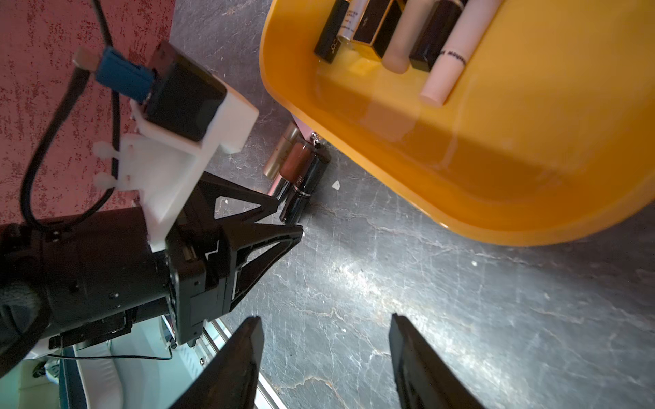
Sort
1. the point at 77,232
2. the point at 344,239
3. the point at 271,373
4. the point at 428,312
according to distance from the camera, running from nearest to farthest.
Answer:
the point at 77,232, the point at 428,312, the point at 344,239, the point at 271,373

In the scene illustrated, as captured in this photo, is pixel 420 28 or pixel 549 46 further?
pixel 420 28

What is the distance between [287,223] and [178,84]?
0.161 m

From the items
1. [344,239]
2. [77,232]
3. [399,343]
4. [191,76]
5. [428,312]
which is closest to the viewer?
[399,343]

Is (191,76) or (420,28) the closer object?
(191,76)

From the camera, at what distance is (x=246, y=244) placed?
0.479 feet

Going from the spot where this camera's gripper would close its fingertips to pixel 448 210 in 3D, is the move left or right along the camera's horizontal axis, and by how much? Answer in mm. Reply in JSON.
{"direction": "right", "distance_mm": 67}

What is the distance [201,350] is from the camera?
36.0cm

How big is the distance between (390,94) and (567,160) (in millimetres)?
122

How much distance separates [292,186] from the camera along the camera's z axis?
241 mm

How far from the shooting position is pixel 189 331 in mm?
144

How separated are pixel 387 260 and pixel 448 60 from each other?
0.145 m

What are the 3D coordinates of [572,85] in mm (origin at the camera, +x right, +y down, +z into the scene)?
(144, -61, 132)

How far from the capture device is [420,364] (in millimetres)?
65

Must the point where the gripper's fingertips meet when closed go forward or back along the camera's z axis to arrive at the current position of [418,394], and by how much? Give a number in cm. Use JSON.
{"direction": "back", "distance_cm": 3.2}

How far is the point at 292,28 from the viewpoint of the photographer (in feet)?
0.664

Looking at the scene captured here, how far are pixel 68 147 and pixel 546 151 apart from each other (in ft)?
2.460

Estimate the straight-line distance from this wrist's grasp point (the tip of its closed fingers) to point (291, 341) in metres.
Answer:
0.192

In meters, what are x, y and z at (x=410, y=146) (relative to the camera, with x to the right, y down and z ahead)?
(0.070, -0.040, 0.184)

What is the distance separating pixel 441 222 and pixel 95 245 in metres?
0.181

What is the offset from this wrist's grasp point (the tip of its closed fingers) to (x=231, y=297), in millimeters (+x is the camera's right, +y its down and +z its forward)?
(-63, 12, 63)

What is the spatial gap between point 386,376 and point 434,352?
0.159m

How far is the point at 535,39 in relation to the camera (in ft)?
0.464

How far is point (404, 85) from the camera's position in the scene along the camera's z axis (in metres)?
0.188

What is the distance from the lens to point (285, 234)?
0.185 meters

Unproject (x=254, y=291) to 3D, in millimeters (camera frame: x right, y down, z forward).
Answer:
(-88, 110, 296)

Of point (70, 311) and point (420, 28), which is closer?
point (70, 311)
